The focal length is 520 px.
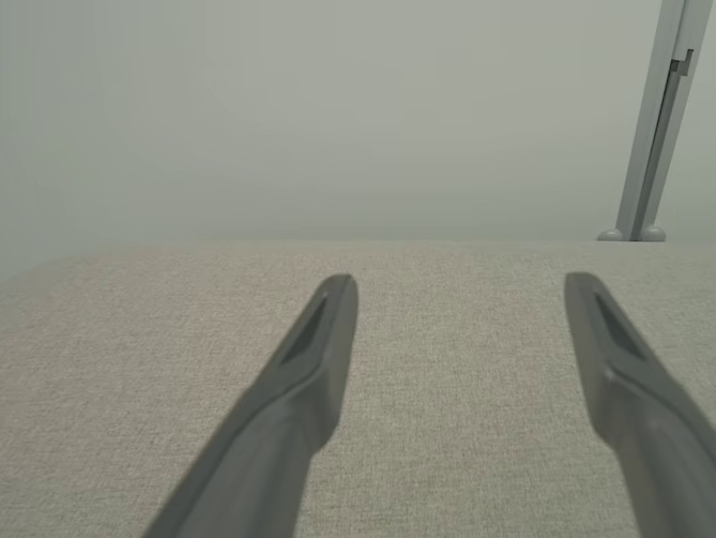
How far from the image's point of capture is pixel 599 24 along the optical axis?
1.979ft

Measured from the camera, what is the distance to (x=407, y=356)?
0.317 metres

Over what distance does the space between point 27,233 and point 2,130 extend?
0.148 m

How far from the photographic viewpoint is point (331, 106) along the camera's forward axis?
2.281 ft

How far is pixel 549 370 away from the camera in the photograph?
0.959 feet

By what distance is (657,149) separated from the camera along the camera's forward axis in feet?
2.223

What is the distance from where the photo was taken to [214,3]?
0.650 metres

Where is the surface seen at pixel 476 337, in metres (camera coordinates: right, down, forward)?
(0.075, 0.043, 0.326)

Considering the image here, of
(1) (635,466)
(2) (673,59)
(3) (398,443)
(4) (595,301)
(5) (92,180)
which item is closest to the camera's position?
(1) (635,466)

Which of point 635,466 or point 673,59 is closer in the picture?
point 635,466

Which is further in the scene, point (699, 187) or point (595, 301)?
point (699, 187)

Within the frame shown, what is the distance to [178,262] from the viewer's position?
465 millimetres

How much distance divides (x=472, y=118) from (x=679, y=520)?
2.219ft

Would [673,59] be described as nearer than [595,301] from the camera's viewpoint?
No

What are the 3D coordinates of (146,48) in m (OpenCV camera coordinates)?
(-0.253, -0.269, 0.684)

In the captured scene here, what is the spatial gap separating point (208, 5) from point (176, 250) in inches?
13.40

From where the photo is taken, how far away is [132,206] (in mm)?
792

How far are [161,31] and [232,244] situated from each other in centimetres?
34.7

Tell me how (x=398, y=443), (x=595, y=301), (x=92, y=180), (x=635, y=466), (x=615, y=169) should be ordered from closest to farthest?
(x=635, y=466) < (x=595, y=301) < (x=398, y=443) < (x=615, y=169) < (x=92, y=180)

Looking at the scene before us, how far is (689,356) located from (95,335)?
1.242ft

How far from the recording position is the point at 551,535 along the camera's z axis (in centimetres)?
21.2

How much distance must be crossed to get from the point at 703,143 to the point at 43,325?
0.781 m

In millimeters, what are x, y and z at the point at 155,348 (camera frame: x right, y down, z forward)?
(-121, 48, 352)
